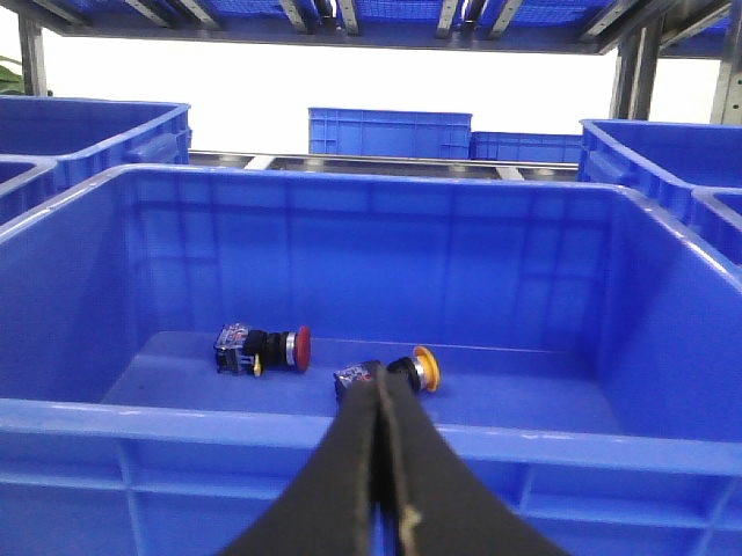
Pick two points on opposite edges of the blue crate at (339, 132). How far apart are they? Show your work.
True span ≈ 42.0 cm
Edges: (310, 130), (470, 136)
Span in pixels = √((470 - 310)² + (136 - 130)²) = 160 px
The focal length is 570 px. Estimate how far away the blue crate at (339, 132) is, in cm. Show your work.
Distance = focal length · true span / span in pixels = 570 · 42.0 / 160 = 149.6 cm
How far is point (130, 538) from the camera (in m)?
0.219
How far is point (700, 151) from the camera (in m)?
0.782
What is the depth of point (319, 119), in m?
1.499
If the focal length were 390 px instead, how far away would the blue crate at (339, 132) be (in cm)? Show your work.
Distance = focal length · true span / span in pixels = 390 · 42.0 / 160 = 102.4 cm
